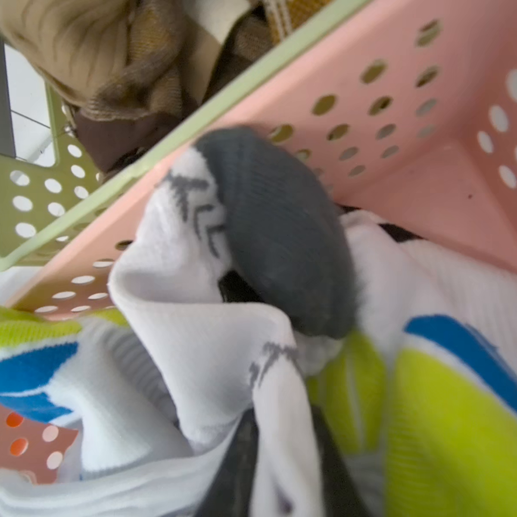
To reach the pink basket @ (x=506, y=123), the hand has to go right.
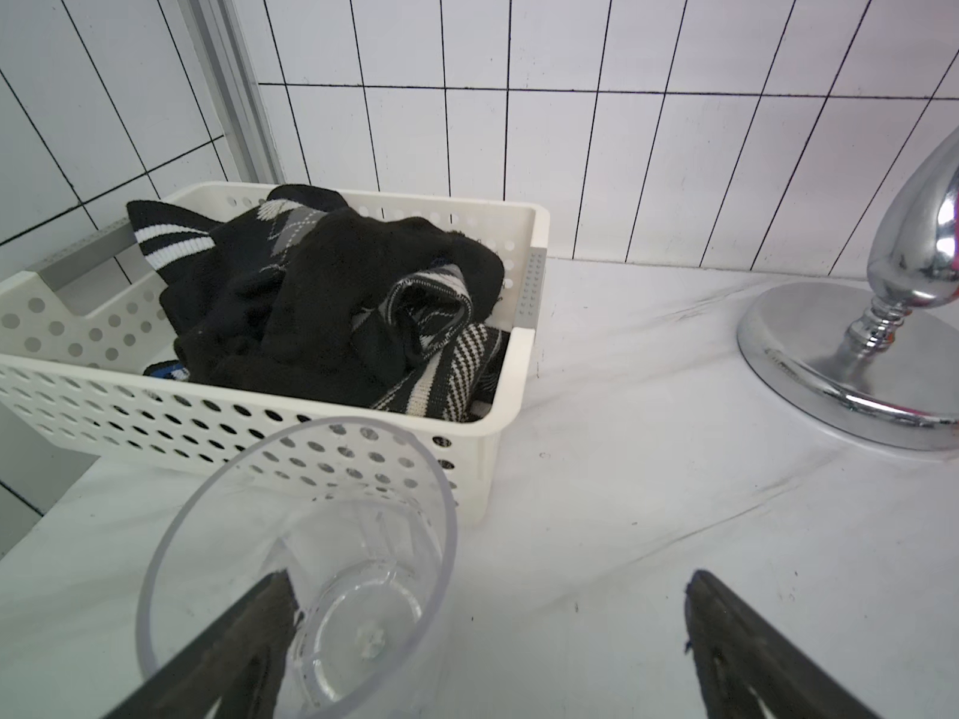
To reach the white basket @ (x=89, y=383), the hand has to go left.
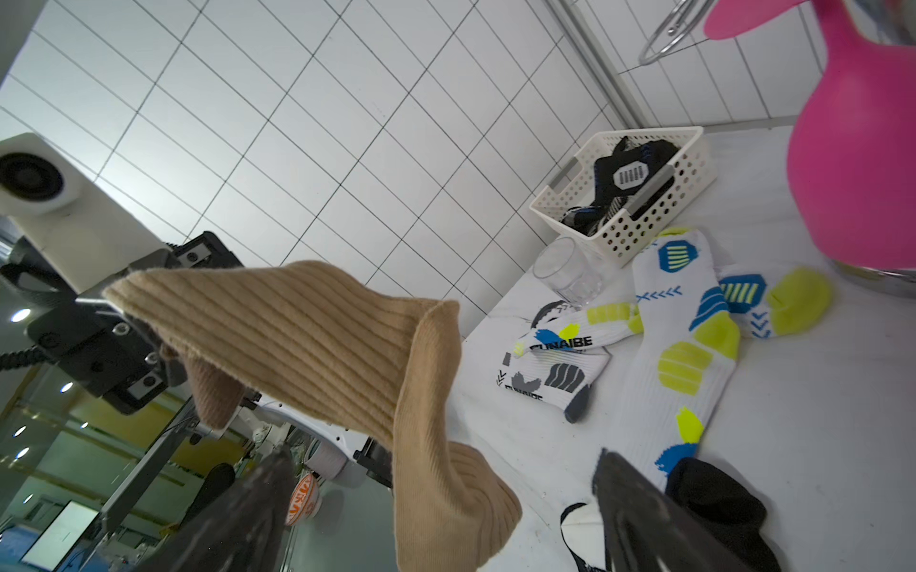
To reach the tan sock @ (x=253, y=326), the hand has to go left.
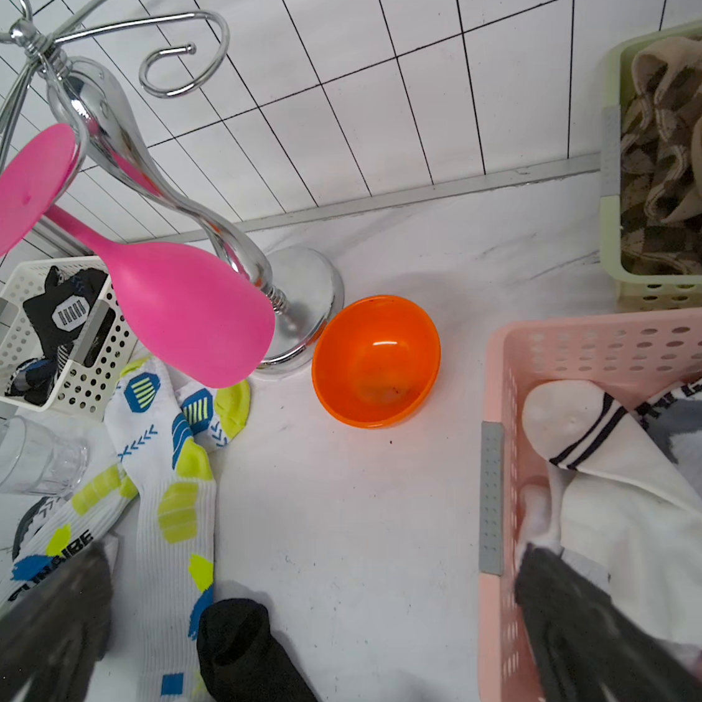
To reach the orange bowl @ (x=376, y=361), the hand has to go right.
